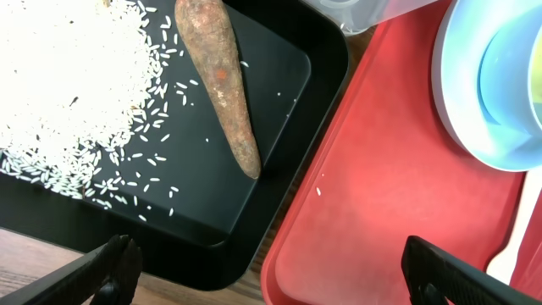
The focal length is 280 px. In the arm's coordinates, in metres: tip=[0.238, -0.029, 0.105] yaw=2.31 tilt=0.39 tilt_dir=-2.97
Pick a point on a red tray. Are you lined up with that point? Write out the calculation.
Red tray: pixel (403, 185)
Going straight down, the gripper lands at: (236, 179)
Offset right in the picture ≈ 0.146 m
Offset up in the picture ≈ -0.013 m
Picture right, in the arm's axes = (cos(yaw), sin(yaw)) = (cos(2.31), sin(2.31)) = (-0.674, 0.739)
Picture up, in the arm's axes = (-sin(yaw), cos(yaw)) = (-0.739, -0.674)
Move = offset right × picture right + offset up × picture up = 0.146 × (-0.674, 0.739) + (-0.013) × (-0.739, -0.674) = (-0.089, 0.117) m
Goal = tip + move = (0.238, -0.029) + (-0.089, 0.117) = (0.149, 0.088) m
Distance to move = √((-0.089)² + 0.117²) = 0.147 m
Lined up (within 0.02 m)? 0.147 ≥ 0.02, so no
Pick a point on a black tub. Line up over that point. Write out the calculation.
Black tub: pixel (198, 244)
Going straight down, the gripper lands at: (236, 179)
Offset right in the picture ≈ -0.030 m
Offset up in the picture ≈ -0.050 m
Picture right, in the arm's axes = (cos(yaw), sin(yaw)) = (cos(2.31), sin(2.31)) = (-0.674, 0.739)
Picture up, in the arm's axes = (-sin(yaw), cos(yaw)) = (-0.739, -0.674)
Move = offset right × picture right + offset up × picture up = -0.030 × (-0.674, 0.739) + (-0.050) × (-0.739, -0.674) = (0.057, 0.012) m
Goal = tip + move = (0.238, -0.029) + (0.057, 0.012) = (0.295, -0.017) m
Distance to move = √(0.057² + 0.012²) = 0.058 m
Already lined up (within 0.02 m)? 0.058 ≥ 0.02, so no
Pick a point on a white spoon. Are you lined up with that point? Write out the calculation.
White spoon: pixel (501, 267)
Going straight down, the gripper lands at: (236, 179)
Offset right in the picture ≈ 0.261 m
Offset up in the picture ≈ -0.100 m
Picture right, in the arm's axes = (cos(yaw), sin(yaw)) = (cos(2.31), sin(2.31)) = (-0.674, 0.739)
Picture up, in the arm's axes = (-sin(yaw), cos(yaw)) = (-0.739, -0.674)
Move = offset right × picture right + offset up × picture up = 0.261 × (-0.674, 0.739) + (-0.100) × (-0.739, -0.674) = (-0.102, 0.260) m
Goal = tip + move = (0.238, -0.029) + (-0.102, 0.260) = (0.136, 0.231) m
Distance to move = √((-0.102)² + 0.260²) = 0.279 m
Lined up (within 0.02 m)? 0.279 ≥ 0.02, so no
